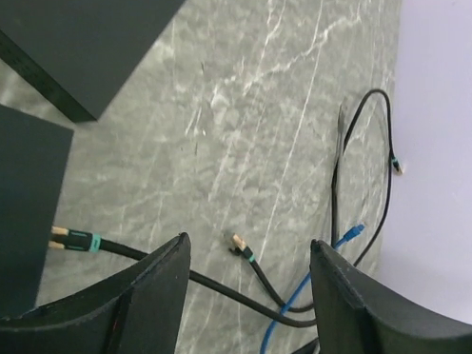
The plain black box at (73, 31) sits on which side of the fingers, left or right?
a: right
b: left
b
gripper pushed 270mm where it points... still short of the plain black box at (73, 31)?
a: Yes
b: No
b
